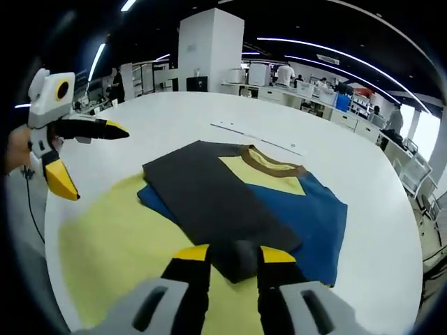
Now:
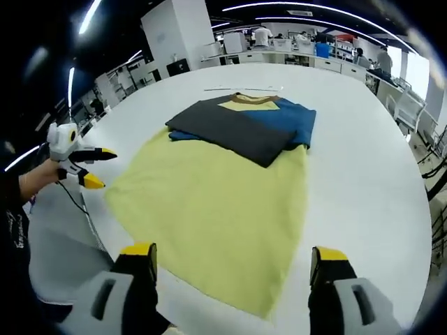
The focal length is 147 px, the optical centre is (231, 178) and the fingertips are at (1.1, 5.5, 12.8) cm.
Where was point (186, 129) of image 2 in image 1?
[162, 190]
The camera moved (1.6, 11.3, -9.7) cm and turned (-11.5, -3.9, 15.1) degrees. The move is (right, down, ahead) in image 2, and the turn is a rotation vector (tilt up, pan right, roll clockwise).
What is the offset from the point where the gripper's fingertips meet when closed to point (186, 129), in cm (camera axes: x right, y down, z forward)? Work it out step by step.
Match in image 1: (162, 190)
Lens distortion: too large to triangulate
Estimated depth ≈ 30.3 cm
Right of the camera ≈ -9.8 cm
Down from the camera ≈ -11.0 cm
Offset = (right, down, depth) - fingertips = (-9.8, -11.0, 30.3) - (1.1, 5.5, 12.8) = (-10.9, -16.5, 17.5) cm
Between the fingers? no
